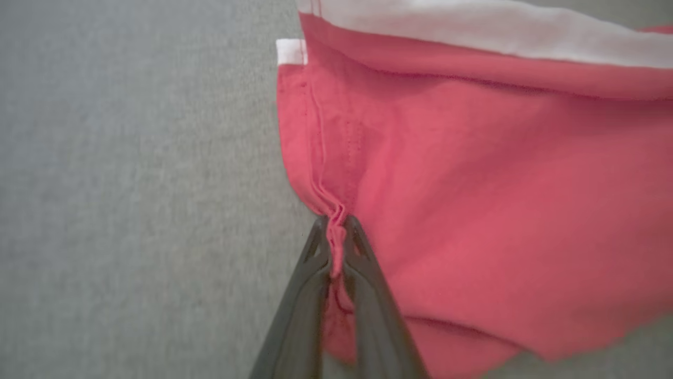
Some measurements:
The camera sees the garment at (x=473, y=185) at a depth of 104 mm.
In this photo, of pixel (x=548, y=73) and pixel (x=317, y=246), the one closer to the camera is pixel (x=317, y=246).
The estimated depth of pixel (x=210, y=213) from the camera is 101 mm.
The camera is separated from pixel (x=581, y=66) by 109 mm.
